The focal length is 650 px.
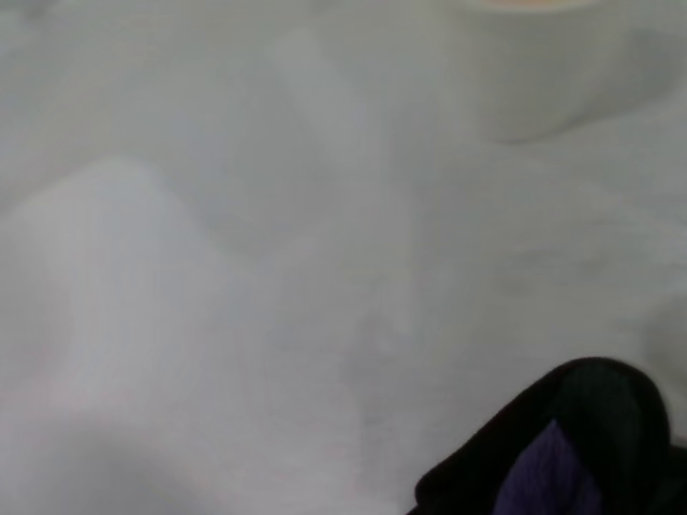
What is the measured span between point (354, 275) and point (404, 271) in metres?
0.02

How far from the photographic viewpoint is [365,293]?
0.25 m

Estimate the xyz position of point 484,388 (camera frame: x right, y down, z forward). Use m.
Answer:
(0.047, 0.046, 0.230)

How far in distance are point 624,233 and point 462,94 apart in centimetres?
8.0

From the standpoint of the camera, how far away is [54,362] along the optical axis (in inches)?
10.84

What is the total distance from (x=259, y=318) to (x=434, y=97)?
0.11 metres

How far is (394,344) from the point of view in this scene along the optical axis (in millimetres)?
241

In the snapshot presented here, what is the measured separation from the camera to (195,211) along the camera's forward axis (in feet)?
0.91

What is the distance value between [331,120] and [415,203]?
52 millimetres

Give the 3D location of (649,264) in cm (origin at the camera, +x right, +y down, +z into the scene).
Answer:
(10.4, 0.2, 22.7)

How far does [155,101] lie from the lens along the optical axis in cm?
29.6

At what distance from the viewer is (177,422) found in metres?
0.26

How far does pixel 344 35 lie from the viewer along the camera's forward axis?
0.914 ft

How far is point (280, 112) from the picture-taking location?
278 millimetres

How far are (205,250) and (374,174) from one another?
3.02 inches

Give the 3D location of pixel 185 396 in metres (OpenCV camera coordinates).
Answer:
(-0.065, 0.054, 0.258)

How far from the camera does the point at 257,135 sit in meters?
0.28

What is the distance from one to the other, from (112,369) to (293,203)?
0.331 feet
